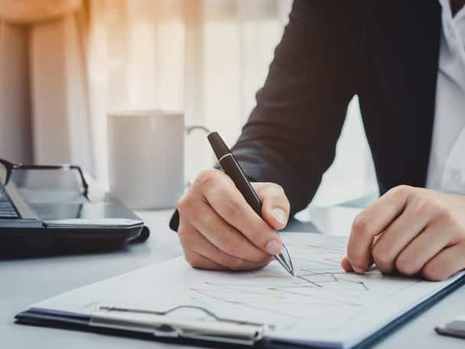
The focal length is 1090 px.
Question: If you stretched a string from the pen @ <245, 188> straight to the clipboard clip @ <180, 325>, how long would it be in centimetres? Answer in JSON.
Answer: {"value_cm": 18.9}

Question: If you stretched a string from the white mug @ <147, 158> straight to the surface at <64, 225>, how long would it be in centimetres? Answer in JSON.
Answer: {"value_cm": 27.9}

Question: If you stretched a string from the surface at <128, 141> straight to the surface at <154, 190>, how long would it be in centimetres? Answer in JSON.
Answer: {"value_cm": 5.9}

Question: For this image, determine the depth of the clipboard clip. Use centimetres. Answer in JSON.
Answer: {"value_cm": 65.3}

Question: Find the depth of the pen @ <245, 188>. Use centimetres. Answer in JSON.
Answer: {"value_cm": 82.2}

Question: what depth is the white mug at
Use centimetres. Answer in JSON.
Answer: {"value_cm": 114.7}

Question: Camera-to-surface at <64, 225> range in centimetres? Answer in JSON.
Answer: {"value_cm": 87.6}

